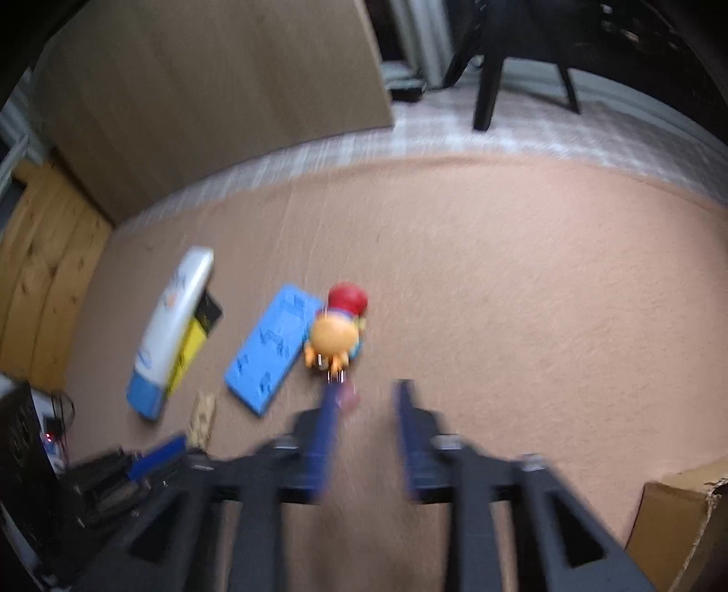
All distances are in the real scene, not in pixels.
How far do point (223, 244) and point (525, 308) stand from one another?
0.24 meters

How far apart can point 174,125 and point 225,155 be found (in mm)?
87

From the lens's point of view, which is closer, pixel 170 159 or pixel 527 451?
pixel 527 451

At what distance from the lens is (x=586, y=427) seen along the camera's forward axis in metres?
0.10

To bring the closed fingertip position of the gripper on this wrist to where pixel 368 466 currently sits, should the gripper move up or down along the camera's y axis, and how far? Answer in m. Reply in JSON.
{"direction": "down", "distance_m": 0.042}

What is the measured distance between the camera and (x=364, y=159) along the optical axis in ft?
0.70

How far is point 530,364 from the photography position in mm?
125

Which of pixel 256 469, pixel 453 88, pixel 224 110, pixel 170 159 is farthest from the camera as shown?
pixel 170 159

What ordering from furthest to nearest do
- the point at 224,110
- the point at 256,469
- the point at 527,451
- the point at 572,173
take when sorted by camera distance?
the point at 224,110 > the point at 572,173 > the point at 527,451 > the point at 256,469

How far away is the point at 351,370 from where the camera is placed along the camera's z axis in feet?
0.50

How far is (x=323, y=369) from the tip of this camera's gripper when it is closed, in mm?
37

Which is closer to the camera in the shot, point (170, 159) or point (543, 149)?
point (543, 149)

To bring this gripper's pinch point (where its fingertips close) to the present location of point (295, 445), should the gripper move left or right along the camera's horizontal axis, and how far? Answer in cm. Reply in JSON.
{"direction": "left", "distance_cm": 2.3}

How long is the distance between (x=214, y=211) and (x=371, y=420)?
25.5 cm

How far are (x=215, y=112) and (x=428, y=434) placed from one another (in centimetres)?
34.1

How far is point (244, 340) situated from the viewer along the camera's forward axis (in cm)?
18.0

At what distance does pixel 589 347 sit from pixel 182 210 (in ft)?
1.38

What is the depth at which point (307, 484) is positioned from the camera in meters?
0.07

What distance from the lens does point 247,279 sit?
0.20m

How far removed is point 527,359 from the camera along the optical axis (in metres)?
0.13

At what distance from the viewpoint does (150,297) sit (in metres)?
0.24

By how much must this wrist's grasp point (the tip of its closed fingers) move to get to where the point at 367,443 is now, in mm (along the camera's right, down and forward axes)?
(0, 30, 6)

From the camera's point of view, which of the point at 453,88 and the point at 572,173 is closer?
the point at 572,173

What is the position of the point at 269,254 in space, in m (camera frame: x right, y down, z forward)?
(-0.073, -0.046, 0.201)

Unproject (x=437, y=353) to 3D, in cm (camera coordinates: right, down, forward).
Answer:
(3.8, 2.0, 14.2)

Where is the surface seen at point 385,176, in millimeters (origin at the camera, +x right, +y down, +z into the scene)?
(16, -107, 197)

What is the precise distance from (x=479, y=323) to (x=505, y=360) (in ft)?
0.08
